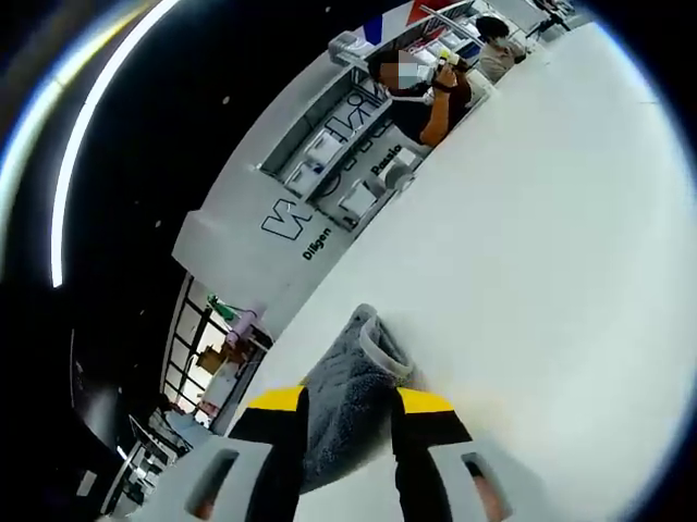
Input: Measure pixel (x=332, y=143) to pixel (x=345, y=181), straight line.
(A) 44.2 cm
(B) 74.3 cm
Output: (B) 74.3 cm
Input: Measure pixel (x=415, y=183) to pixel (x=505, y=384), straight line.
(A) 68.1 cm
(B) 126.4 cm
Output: (A) 68.1 cm
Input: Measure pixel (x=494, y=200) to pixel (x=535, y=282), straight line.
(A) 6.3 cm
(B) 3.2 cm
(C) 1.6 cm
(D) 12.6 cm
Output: (D) 12.6 cm
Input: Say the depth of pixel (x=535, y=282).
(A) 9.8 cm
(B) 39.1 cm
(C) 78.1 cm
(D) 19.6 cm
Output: (A) 9.8 cm
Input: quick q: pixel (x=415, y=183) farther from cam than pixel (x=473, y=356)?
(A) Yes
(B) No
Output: (A) Yes
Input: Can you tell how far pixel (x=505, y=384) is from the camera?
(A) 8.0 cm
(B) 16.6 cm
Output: (A) 8.0 cm
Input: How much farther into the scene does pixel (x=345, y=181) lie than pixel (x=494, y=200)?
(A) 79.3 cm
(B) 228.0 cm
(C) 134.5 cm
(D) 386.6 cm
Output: (B) 228.0 cm
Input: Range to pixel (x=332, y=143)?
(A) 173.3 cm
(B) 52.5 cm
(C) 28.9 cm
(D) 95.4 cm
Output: (A) 173.3 cm
